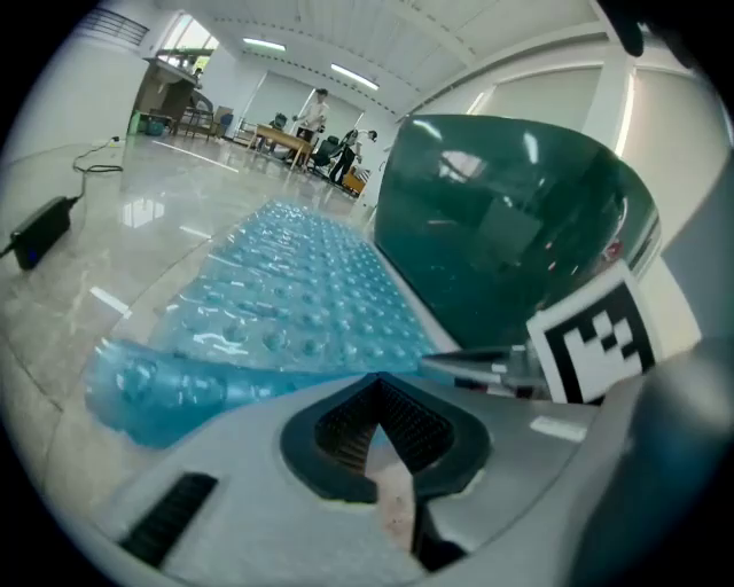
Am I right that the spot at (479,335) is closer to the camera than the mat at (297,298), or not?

No.

